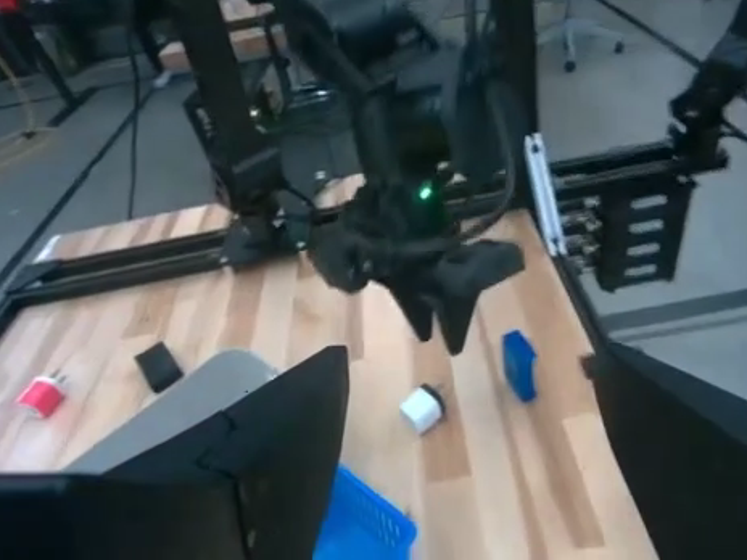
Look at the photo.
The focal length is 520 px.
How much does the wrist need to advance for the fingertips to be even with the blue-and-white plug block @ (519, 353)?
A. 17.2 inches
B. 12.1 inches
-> B
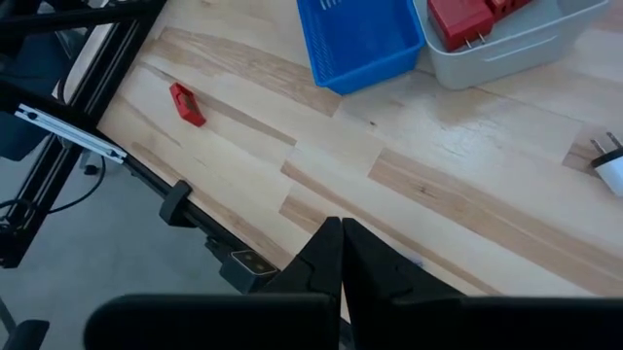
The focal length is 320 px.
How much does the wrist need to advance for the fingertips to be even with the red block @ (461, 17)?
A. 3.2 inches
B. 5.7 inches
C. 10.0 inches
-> C
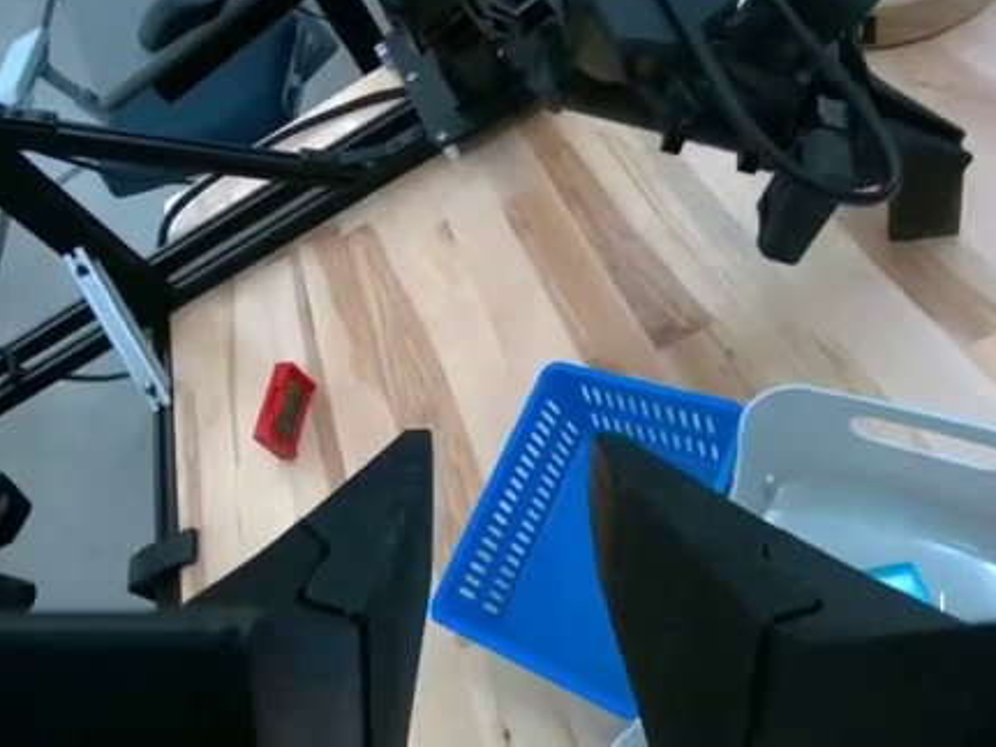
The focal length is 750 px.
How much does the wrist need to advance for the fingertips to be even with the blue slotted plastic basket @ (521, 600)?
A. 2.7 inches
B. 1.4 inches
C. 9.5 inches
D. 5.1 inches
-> C
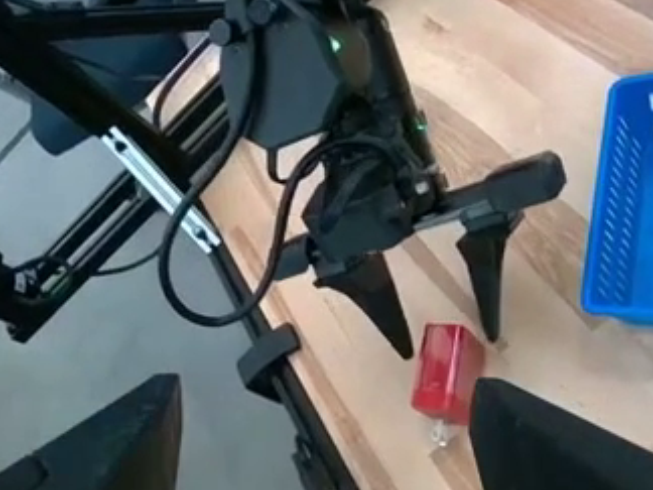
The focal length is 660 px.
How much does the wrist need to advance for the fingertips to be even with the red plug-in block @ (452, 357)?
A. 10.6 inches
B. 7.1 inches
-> A
